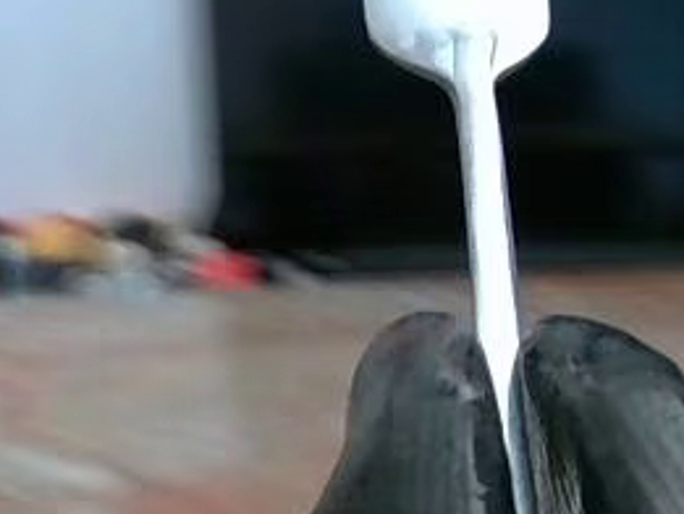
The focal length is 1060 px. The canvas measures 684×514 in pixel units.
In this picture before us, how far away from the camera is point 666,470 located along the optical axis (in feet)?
0.219

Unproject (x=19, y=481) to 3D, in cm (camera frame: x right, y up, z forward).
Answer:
(-13.6, -9.5, 45.2)

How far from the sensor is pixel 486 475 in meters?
0.069

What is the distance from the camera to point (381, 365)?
0.088 metres

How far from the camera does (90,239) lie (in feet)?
4.313

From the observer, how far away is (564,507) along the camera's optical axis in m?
0.073

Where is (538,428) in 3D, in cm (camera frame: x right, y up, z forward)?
(1.5, -1.3, 8.0)

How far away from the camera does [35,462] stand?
47.5 centimetres

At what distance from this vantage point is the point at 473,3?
0.128 metres

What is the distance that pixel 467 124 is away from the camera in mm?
115

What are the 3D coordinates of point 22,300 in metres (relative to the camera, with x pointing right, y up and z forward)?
(-0.256, -0.035, 0.863)

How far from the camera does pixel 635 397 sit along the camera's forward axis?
7.4cm

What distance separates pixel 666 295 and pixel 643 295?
1.8 cm
